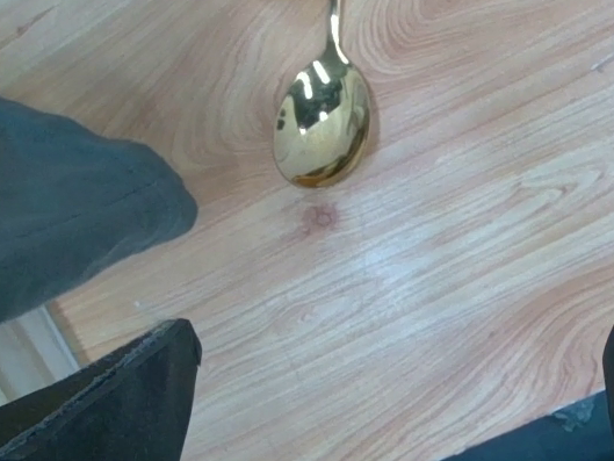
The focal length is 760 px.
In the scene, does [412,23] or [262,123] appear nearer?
[412,23]

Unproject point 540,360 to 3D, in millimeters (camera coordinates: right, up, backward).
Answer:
(96, -54, -300)

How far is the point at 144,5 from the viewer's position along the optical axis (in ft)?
1.099

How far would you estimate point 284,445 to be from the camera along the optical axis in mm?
339

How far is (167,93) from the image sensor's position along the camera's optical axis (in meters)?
0.337

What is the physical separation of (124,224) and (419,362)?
137 mm

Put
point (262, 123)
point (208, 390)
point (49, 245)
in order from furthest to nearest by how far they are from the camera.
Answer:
point (208, 390) > point (262, 123) > point (49, 245)

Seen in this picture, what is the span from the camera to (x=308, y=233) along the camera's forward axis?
32.4 cm

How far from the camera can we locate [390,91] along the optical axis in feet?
1.007

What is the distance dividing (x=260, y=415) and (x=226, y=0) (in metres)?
0.180

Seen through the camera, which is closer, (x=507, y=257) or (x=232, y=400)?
(x=507, y=257)

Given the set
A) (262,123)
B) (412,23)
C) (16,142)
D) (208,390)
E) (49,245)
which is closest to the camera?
(49,245)

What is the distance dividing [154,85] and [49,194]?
108 mm

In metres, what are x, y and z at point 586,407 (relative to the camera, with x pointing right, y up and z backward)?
(0.117, -0.074, -0.302)

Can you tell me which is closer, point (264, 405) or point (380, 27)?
point (380, 27)

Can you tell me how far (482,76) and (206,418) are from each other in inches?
7.65

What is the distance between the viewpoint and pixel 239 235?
0.334m

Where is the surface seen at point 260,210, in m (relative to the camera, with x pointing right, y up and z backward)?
(-0.019, 0.008, -0.330)

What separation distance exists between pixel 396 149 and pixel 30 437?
0.235 metres

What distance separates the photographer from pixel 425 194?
12.09 inches

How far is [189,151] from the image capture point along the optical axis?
1.104 ft

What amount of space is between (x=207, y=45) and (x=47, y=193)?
4.47 inches

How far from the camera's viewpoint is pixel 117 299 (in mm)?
355
